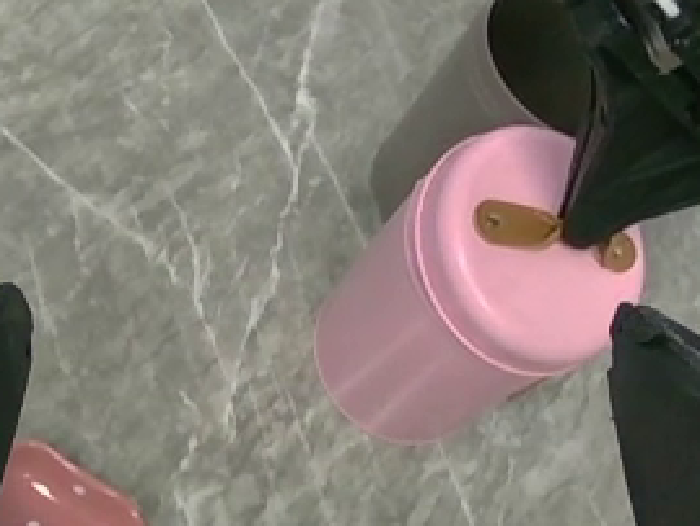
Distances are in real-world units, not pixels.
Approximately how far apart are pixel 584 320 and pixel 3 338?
320 mm

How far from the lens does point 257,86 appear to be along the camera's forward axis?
61.8 centimetres

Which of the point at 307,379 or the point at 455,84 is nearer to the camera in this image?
the point at 455,84

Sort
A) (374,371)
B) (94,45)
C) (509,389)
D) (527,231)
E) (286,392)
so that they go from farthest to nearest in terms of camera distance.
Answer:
(94,45)
(286,392)
(374,371)
(509,389)
(527,231)

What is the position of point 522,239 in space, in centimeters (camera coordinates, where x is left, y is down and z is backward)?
(-7.2, -1.0, -42.3)

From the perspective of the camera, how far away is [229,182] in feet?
1.923

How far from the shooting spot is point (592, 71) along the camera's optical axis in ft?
1.161

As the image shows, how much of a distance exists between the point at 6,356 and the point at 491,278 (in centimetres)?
29.5

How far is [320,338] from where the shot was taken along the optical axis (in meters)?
0.562

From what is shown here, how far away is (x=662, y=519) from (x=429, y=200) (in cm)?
31.9

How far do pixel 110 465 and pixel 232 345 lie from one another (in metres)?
0.089

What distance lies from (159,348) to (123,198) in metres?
0.088

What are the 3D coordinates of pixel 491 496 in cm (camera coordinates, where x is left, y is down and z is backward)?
(-7.7, 12.7, -56.3)

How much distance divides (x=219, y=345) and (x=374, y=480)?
0.109 meters

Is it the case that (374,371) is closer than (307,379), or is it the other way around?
(374,371)

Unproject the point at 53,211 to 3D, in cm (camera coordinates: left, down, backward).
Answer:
(15.9, -2.8, -54.4)

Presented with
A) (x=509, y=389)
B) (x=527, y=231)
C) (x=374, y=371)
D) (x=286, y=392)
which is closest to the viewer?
(x=527, y=231)

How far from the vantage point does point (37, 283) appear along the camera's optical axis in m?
0.526

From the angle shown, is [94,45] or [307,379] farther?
[94,45]

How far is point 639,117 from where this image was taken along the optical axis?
14.55 inches

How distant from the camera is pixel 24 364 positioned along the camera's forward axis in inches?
6.00

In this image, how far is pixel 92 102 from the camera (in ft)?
1.892

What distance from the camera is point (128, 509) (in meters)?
0.475
